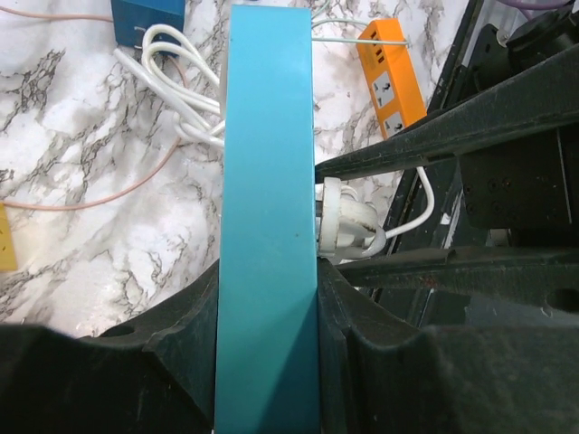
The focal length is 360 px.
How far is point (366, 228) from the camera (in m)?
0.14
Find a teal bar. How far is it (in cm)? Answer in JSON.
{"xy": [266, 375], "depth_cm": 10.3}
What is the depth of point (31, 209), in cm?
30.5
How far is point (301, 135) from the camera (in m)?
0.12
